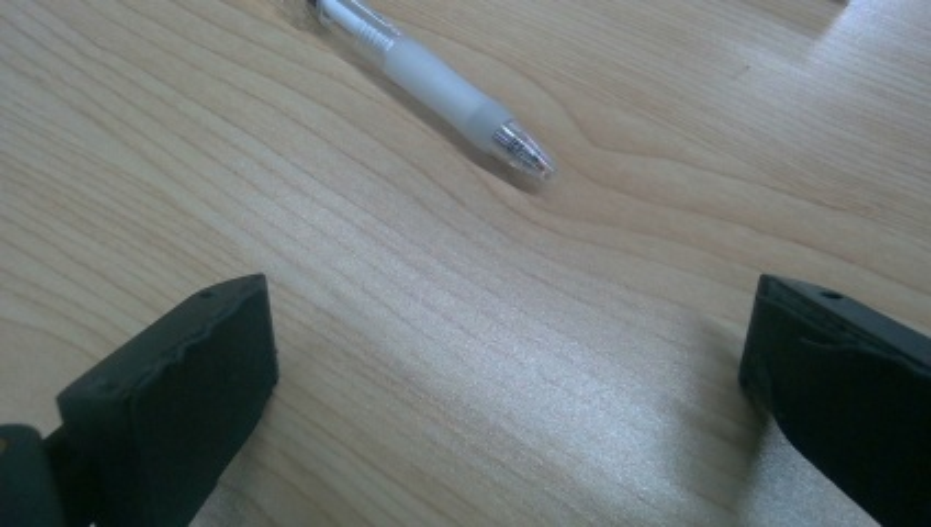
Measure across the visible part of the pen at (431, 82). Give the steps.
Physical size ≈ 1.1 cm
Endpoints: (418, 99), (446, 65)
Size in pixels = sqrt((446 - 418)^2 + (99 - 65)^2) = 44 px
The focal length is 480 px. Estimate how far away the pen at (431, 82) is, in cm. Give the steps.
Depth = focal length * physical size / size in pixels = 480 * 1.1 / 44 = 12.0 cm
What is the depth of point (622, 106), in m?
0.130
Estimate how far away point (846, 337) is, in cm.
6.5
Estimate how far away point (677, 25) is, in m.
0.144
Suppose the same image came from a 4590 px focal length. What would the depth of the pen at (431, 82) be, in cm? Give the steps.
Depth = focal length * physical size / size in pixels = 4590 * 1.1 / 44 = 114.8 cm
